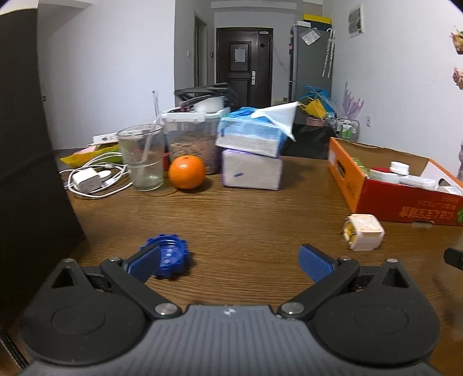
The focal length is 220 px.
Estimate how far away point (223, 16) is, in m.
3.357
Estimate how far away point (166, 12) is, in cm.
180.0
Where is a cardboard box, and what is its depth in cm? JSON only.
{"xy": [396, 202], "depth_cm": 26.4}
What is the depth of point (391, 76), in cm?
105.2
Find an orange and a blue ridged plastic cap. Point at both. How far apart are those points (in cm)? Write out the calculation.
Orange: pixel (187, 170), depth ≈ 34.6 cm
Blue ridged plastic cap: pixel (174, 263), depth ≈ 20.3 cm
Gap in the image plane ≈ 10.7 cm
Depth gap = 34.6 − 20.3 = 14.3 cm
Distance = √(gap in the image plane² + depth gap²) = √(10.7² + 14.3²) = 17.9 cm
